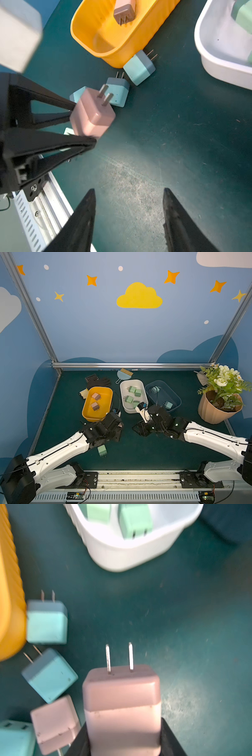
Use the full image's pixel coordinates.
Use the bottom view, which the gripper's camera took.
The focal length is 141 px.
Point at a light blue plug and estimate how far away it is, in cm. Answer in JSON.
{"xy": [46, 626], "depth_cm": 16.1}
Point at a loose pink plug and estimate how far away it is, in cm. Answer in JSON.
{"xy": [53, 724], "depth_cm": 15.3}
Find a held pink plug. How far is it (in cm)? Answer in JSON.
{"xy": [121, 700], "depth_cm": 7.0}
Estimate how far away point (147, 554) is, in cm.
18.8
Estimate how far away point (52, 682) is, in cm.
15.6
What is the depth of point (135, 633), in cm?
20.2
